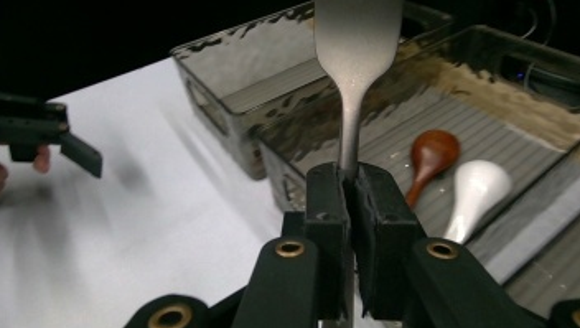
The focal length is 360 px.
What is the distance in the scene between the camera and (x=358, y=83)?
9.2cm

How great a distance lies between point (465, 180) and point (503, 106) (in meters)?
0.128

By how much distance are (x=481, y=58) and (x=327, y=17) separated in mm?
333

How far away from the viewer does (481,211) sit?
0.879 feet

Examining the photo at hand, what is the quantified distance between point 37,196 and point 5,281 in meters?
0.091

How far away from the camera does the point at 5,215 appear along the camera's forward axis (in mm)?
344

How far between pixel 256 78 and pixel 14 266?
0.303 metres

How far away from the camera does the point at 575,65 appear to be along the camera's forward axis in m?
0.287

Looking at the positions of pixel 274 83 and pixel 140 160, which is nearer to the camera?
pixel 140 160

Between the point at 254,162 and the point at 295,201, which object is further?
the point at 254,162

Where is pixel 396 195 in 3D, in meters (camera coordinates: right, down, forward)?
(0.024, 0.007, 0.081)

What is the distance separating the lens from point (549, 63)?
305 mm

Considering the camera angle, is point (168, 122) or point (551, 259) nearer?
point (551, 259)

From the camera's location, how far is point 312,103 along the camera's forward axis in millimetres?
282

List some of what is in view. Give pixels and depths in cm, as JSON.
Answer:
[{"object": "metal fork", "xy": [360, 25], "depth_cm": 9.0}]

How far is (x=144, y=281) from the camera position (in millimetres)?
274

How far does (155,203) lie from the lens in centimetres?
33.1

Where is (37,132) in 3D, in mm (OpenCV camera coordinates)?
(-200, -25, 293)
